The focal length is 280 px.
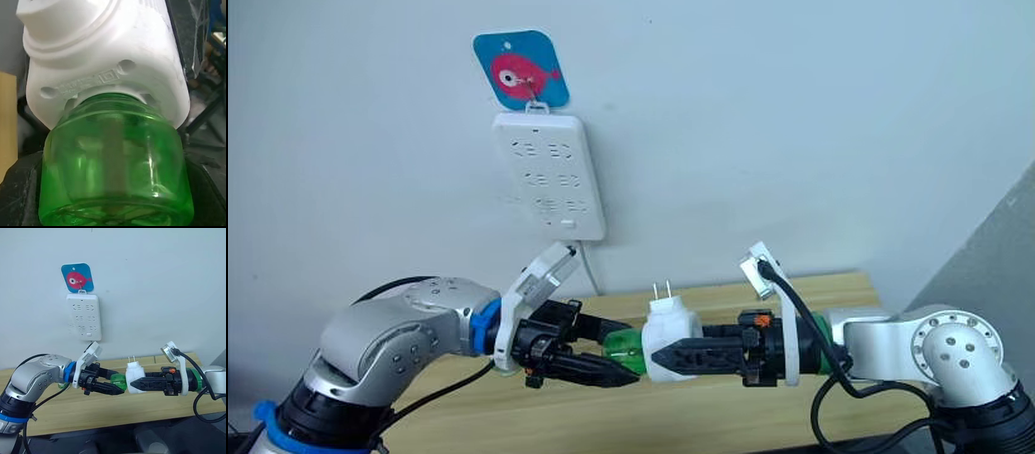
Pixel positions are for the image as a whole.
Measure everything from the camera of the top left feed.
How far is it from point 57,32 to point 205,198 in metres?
0.059

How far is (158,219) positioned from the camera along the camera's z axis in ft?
0.240

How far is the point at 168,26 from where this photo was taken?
0.097 metres

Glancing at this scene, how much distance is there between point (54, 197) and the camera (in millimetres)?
68

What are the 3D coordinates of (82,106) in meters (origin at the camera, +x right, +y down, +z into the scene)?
(-0.009, -0.002, 0.078)

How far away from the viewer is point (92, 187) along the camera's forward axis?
65 mm

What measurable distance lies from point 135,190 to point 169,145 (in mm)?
18

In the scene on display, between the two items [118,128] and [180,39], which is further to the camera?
[180,39]

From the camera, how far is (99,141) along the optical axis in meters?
0.071

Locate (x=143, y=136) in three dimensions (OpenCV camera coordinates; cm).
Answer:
(0.8, 0.6, 7.4)

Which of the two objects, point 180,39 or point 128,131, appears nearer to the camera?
point 128,131

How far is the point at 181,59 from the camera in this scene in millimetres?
105

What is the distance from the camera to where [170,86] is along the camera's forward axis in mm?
91

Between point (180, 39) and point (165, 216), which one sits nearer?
point (165, 216)

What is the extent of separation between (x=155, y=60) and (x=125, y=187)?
0.128ft

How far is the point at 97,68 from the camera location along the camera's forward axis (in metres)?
0.084

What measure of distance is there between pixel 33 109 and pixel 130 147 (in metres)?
0.043

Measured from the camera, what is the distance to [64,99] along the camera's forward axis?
93 millimetres

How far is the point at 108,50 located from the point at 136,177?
0.120 feet

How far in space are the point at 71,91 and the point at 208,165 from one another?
0.047 m

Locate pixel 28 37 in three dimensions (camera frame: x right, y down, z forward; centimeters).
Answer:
(-2.6, -2.3, 8.5)
